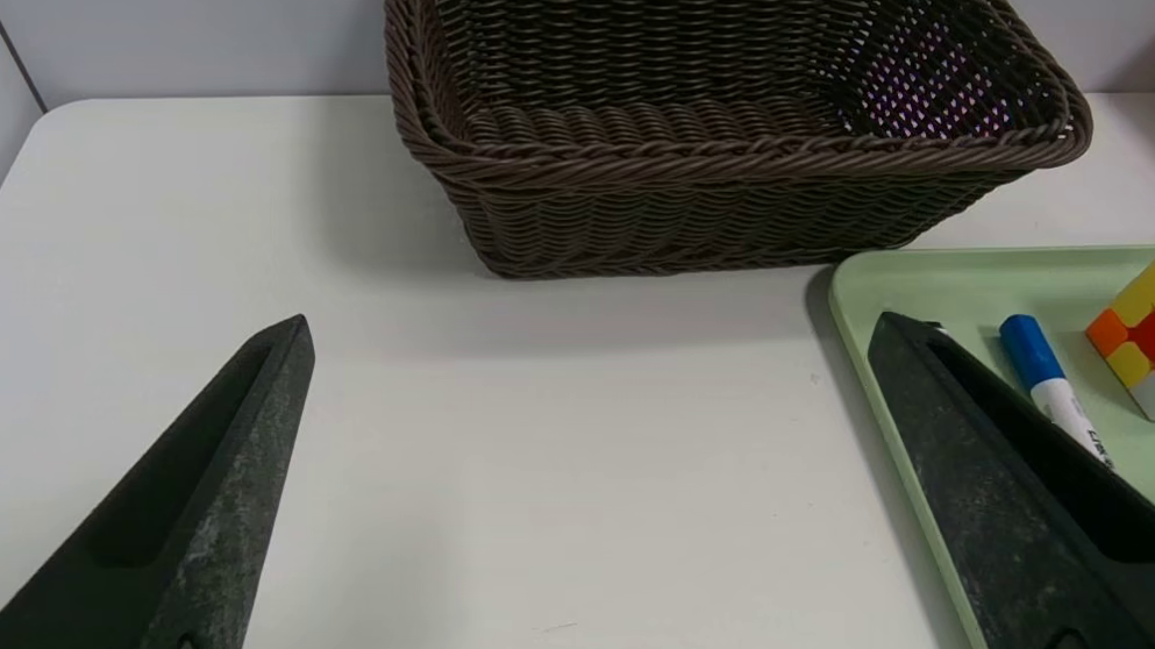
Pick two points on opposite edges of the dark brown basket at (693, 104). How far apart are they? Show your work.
True span ≈ 29.4 cm
Edges: (394, 108), (1086, 108)
Span in pixels = 1086 - 394 = 692 px
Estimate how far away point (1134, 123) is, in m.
0.489
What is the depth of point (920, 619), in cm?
28.1
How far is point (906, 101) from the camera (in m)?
0.409
